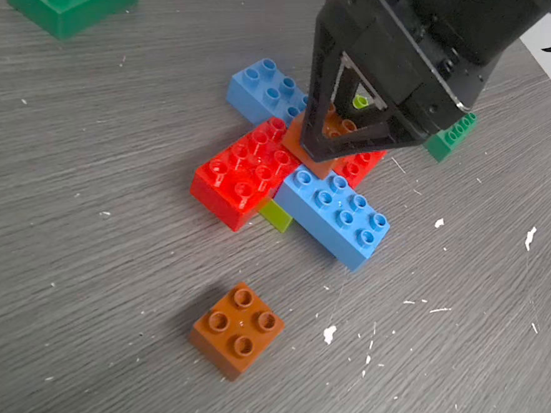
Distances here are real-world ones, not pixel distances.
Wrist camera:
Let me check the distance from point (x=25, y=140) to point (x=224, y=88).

0.117m

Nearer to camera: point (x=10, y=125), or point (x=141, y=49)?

point (x=10, y=125)

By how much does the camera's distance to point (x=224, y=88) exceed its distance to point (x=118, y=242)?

0.077m

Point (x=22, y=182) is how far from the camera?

0.244m

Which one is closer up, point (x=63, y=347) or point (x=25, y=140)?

point (x=63, y=347)

